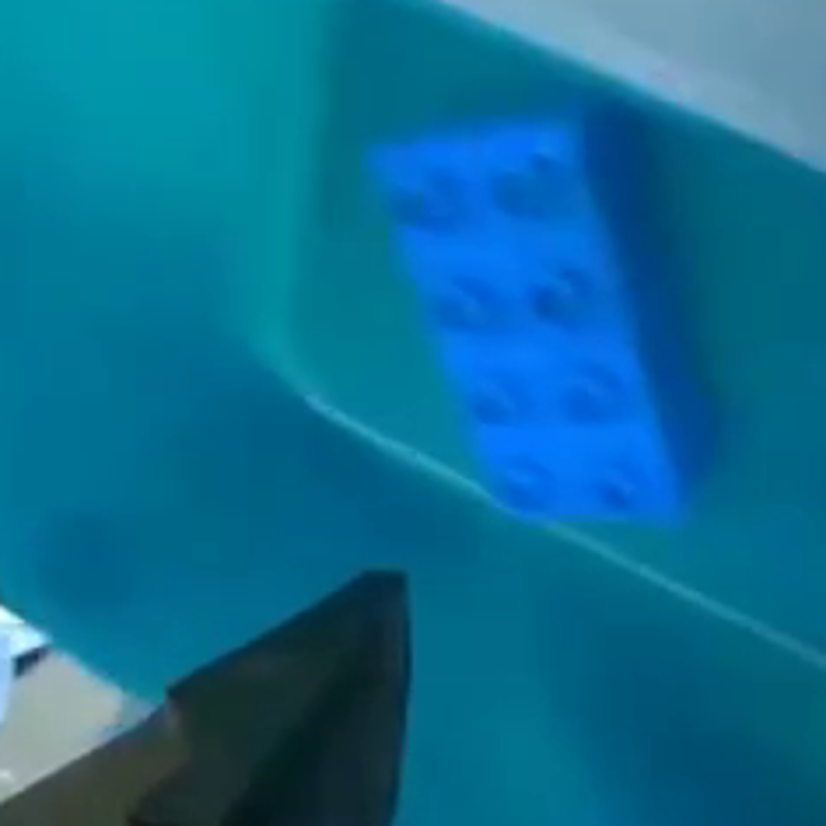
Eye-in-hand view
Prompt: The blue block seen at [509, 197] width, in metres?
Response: 0.03 metres.

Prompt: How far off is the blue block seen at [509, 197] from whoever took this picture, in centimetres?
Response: 16 centimetres.

